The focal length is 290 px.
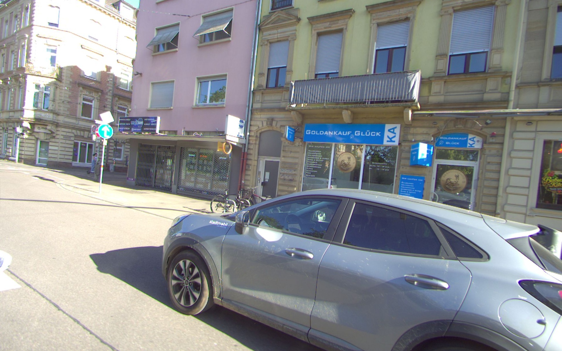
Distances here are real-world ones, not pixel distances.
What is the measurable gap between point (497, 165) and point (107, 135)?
14.4 metres

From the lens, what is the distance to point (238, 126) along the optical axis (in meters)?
12.9

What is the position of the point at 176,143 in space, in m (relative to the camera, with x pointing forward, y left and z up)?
(15.93, 5.85, 2.13)

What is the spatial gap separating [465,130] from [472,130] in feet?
0.65

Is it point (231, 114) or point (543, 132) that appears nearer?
point (543, 132)

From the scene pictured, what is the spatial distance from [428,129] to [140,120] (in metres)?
13.9

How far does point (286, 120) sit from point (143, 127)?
812 cm

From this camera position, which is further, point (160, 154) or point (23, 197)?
point (160, 154)

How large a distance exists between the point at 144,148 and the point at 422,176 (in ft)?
50.7

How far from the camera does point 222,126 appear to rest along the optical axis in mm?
14222

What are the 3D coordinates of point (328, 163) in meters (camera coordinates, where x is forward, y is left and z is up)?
(13.52, -2.15, 0.88)

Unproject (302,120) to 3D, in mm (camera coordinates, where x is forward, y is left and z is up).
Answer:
(11900, -820, 2478)

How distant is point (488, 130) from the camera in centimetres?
869

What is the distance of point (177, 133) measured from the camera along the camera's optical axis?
1609 cm

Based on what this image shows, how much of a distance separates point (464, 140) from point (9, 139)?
37653 millimetres

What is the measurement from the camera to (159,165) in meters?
16.7

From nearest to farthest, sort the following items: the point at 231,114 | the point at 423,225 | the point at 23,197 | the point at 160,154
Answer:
the point at 423,225, the point at 23,197, the point at 231,114, the point at 160,154

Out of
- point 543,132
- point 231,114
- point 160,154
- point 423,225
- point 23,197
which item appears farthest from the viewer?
point 160,154

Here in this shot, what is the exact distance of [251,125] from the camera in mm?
13298

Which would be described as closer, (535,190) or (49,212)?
(49,212)

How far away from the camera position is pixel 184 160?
614 inches

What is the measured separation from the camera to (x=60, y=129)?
88.2ft

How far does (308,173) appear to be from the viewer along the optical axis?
11958 millimetres
